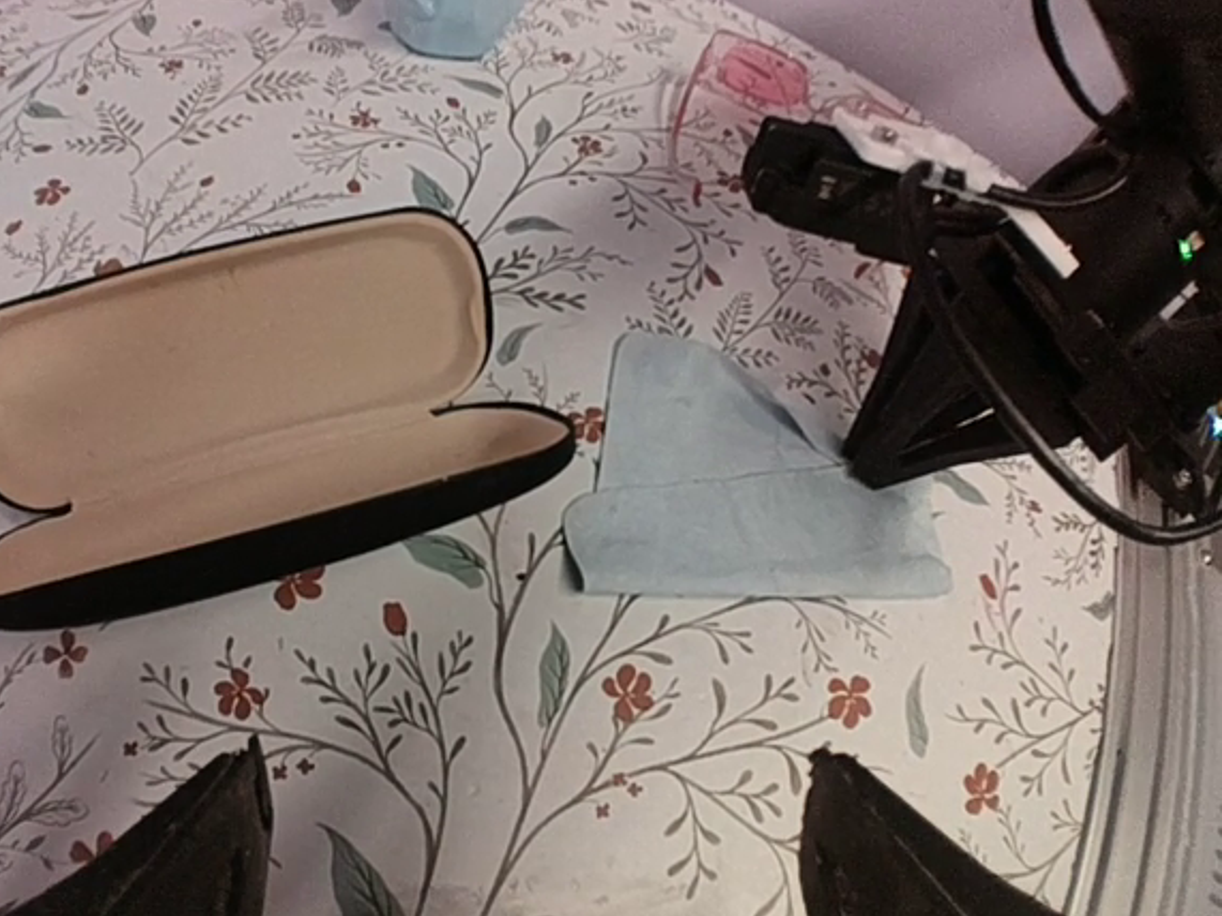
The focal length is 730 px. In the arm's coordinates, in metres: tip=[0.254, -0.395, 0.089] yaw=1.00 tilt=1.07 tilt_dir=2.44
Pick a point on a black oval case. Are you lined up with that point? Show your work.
Black oval case: pixel (240, 420)
Spot straight below the gripper: (455, 832)
Gap right in the image ≈ -0.069 m
Gap up in the image ≈ 0.104 m
Image right, in the arm's axes = (cos(yaw), sin(yaw)) = (cos(1.00), sin(1.00)) = (0.540, 0.841)
Image up, in the arm's axes = (-sin(yaw), cos(yaw)) = (-0.841, 0.540)
Move = gap right * image right + gap up * image up = -0.069 * (0.540, 0.841) + 0.104 * (-0.841, 0.540) = (-0.125, -0.002) m
New position = tip + move = (0.254, -0.395) + (-0.125, -0.002) = (0.129, -0.397) m
Distance to move = sqrt((-0.125)^2 + (-0.002)^2) = 0.125 m
Lined up (within 0.02 m)? 0.125 >= 0.02, so no
